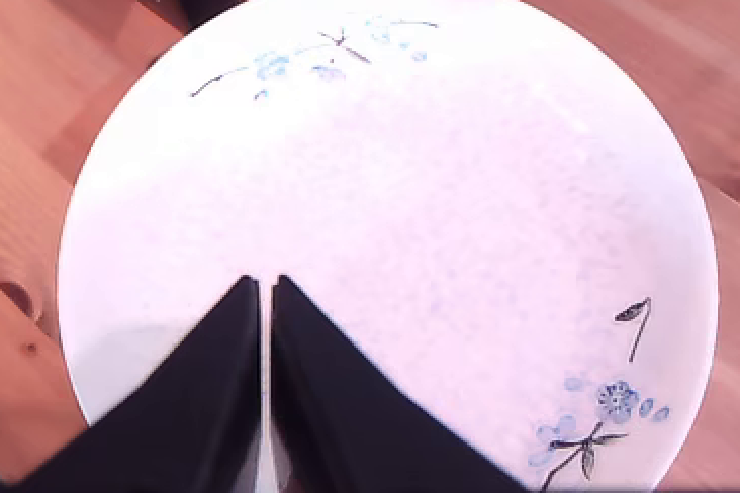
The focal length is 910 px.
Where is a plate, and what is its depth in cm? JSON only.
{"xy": [409, 146], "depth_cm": 31.4}
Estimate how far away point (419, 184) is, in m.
0.308
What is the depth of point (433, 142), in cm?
31.3
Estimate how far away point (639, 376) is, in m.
0.261
